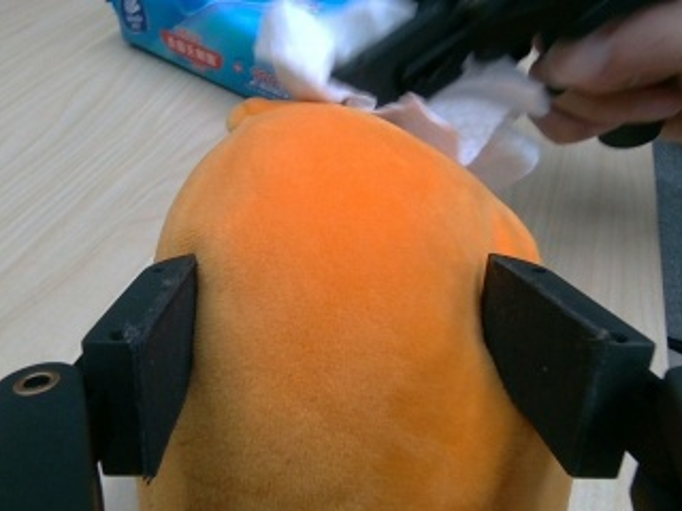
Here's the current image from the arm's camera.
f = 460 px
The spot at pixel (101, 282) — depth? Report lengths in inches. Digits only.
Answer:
8.2
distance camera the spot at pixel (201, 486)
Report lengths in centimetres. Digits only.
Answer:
8.4
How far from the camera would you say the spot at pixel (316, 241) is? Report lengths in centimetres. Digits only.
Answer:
9.3
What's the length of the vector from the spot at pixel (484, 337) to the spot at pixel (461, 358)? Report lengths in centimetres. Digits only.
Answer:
1.0
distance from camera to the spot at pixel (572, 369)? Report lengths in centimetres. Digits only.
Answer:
7.4
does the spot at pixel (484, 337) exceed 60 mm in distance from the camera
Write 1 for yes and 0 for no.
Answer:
1
